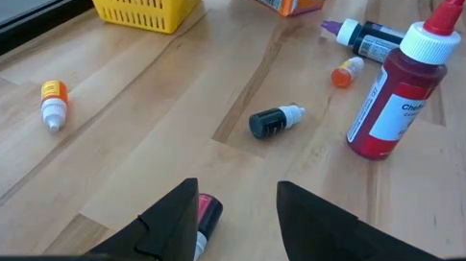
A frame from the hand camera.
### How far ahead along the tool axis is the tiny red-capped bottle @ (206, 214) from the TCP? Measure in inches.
2.4 in

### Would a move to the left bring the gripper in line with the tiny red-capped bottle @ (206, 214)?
Yep

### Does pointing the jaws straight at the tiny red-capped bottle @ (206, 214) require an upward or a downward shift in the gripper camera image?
Down

